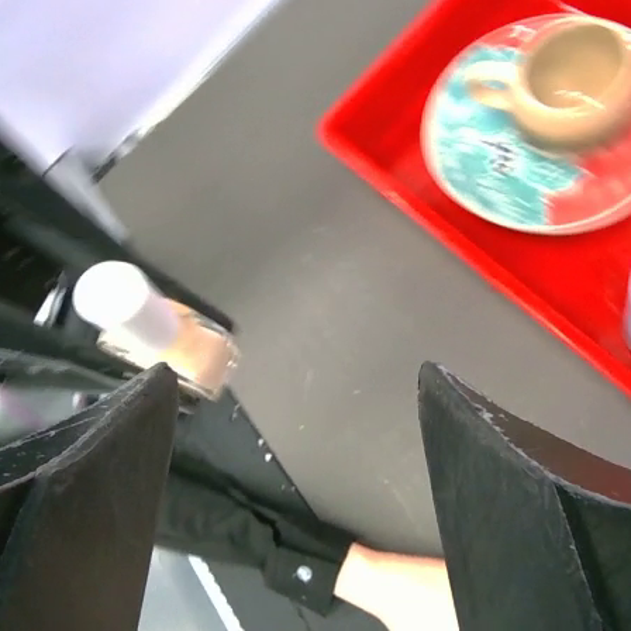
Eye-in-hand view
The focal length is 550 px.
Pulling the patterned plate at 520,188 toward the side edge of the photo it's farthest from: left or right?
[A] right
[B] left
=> B
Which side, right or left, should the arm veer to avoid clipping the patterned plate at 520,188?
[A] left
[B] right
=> A
